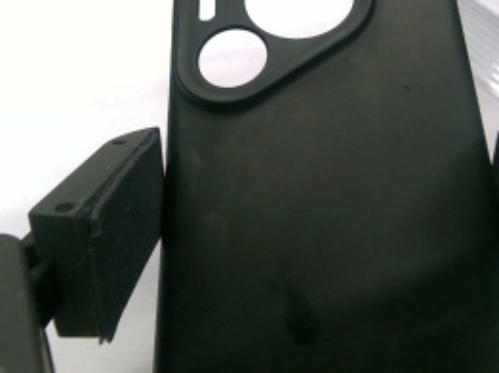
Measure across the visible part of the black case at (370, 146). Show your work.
True size ≈ 7.1 cm
Edges: (168, 146), (484, 146)
Size in the image = 484 - 168 = 316 px
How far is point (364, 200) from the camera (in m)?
0.087
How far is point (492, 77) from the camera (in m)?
0.284
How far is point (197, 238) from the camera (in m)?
0.088
